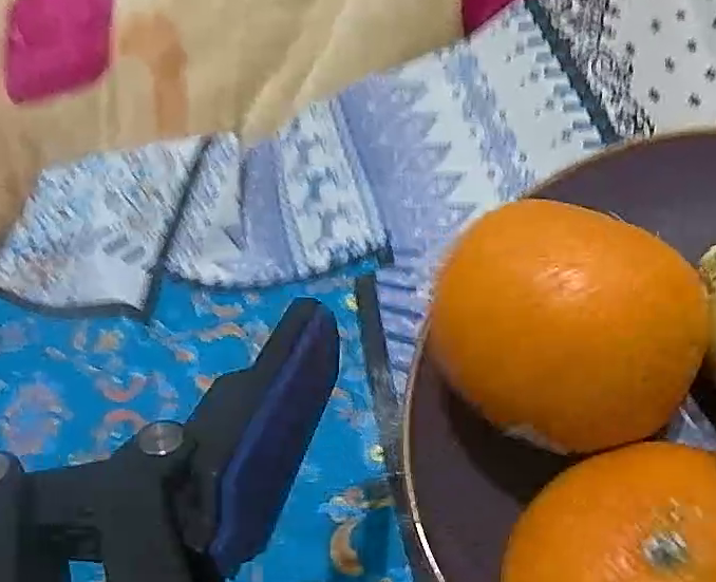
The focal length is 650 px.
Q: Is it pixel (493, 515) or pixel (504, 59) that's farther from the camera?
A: pixel (504, 59)
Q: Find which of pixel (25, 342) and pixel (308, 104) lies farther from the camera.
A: pixel (308, 104)
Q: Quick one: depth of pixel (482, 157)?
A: 292mm
